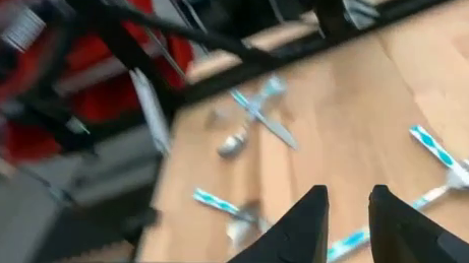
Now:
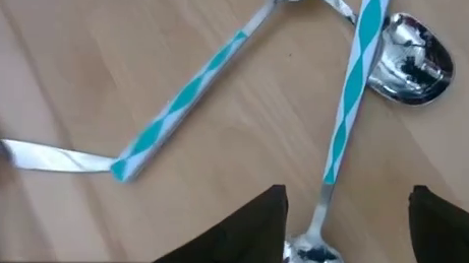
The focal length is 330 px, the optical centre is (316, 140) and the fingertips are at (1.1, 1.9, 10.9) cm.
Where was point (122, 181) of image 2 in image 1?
[329, 261]
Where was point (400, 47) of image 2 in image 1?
out of view
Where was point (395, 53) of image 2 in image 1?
out of view
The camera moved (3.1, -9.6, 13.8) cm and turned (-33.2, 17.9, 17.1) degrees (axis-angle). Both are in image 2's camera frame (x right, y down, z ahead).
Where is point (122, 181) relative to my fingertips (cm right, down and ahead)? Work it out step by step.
In image 1: (329, 261)
Lens distortion: small
With the camera's turn undone = (329, 261) rotated by (33.2, -17.9, -17.1) degrees = (230, 72)
Disparity in y = 72 - 181 = -109 px
Pixels from centre = 72 - 140 = -68 px
Depth = (focal length · move down - pixels from centre · move ahead) / disparity = (330 · (-9.6) - (-68) · 13.8) / (-109) = (-3168 - (-938.4)) / (-109) = -2229.6 / (-109) = 20.5 cm
Right of the camera ≈ -12.2 cm
Down from the camera ≈ 2.6 cm
Offset = (right, down, depth) - fingertips = (-12.2, 2.6, 20.5) - (1.1, 1.9, 10.9) = (-13.3, 0.7, 9.6) cm
If I closed now, would that point be between the fingertips? no
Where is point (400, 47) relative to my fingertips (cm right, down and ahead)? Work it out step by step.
In image 1: out of view, so can't triangulate
Depth ≈ 17.1 cm
Right of the camera = (x - centre x) · depth / focal length = (400 - 316) · 17.1 / 330 = 4.4 cm
Down from the camera = (y - centre y) · depth / focal length = (47 - 140) · 17.1 / 330 = -4.8 cm
Offset = (right, down, depth) - fingertips = (4.4, -4.8, 17.1) - (1.1, 1.9, 10.9) = (3.3, -6.7, 6.2) cm
If I closed now, would that point be between the fingertips? no
